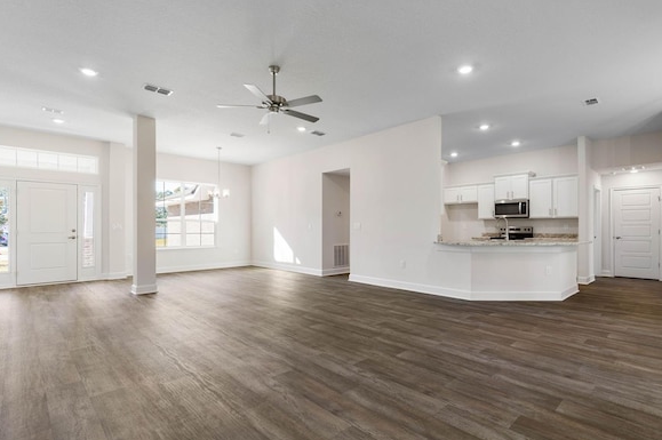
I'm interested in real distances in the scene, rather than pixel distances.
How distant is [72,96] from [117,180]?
3159 mm

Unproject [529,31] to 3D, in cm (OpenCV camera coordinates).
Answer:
(189, -178, 308)

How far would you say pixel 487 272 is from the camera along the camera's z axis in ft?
16.9

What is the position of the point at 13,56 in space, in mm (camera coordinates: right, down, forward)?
(-3428, -1767, 3724)

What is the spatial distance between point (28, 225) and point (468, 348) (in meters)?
8.12

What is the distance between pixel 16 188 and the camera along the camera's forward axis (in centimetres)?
660

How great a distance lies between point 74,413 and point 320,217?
19.9 feet

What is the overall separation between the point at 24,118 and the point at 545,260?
9049mm

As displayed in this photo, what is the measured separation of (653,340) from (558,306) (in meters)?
1.39

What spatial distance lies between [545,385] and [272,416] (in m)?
1.96

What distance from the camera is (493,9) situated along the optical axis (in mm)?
2799

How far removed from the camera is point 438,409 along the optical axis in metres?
2.06

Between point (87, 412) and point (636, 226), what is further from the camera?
point (636, 226)

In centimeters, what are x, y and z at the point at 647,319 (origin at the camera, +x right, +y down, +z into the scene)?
(399, 125, 401)

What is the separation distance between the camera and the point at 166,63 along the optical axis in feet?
12.7

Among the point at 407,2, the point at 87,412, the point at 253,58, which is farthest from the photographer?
the point at 253,58

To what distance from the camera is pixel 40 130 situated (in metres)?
6.77

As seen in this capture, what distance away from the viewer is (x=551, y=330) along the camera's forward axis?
3.58 metres

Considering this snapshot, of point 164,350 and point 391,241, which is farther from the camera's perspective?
point 391,241

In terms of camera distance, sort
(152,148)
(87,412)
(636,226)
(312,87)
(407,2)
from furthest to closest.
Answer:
1. (636,226)
2. (152,148)
3. (312,87)
4. (407,2)
5. (87,412)

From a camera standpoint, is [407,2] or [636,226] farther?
[636,226]

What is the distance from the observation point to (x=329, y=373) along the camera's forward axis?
2.61m

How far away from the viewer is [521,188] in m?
7.61
